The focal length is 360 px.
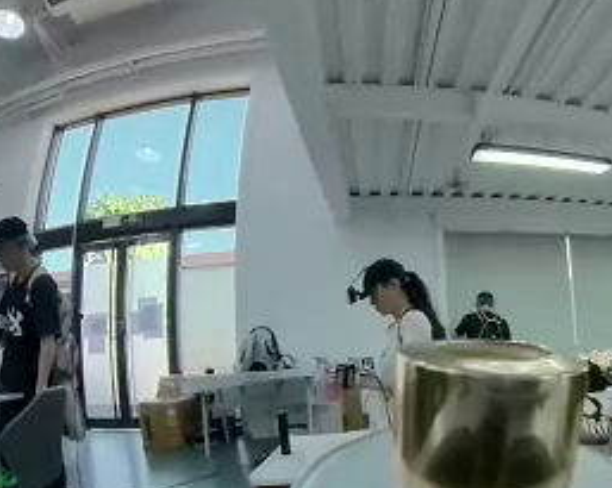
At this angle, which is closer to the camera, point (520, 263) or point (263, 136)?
point (520, 263)

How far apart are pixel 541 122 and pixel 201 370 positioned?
4343mm

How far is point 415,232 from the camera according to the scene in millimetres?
3949

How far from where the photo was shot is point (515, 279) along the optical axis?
367.1 cm

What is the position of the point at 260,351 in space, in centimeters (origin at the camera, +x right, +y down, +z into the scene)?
(-43.4, 93.0, 329.7)

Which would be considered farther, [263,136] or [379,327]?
[263,136]

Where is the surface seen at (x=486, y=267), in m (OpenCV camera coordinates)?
(2.026, 0.219, 3.786)

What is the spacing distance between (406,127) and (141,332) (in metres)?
3.91

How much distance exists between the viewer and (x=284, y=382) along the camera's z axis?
3.43m

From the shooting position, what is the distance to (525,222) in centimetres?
370.7

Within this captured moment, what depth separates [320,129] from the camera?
257.1 centimetres

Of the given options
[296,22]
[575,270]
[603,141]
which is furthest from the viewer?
[575,270]

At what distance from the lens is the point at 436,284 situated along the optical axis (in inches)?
147.35

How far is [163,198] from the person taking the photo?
503.0 centimetres

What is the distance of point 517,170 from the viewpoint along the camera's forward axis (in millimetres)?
3162

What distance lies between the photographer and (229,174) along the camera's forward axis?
4928 millimetres

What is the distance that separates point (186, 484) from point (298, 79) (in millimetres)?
2719

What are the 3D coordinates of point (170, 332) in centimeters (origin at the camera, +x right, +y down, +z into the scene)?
(-168.6, 99.4, 458.5)

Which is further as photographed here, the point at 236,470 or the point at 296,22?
the point at 236,470

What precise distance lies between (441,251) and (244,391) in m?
2.55

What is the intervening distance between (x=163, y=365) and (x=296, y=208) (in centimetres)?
247.4

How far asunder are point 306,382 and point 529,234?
3.07 meters

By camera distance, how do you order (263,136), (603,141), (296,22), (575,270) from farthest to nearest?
(263,136)
(575,270)
(603,141)
(296,22)
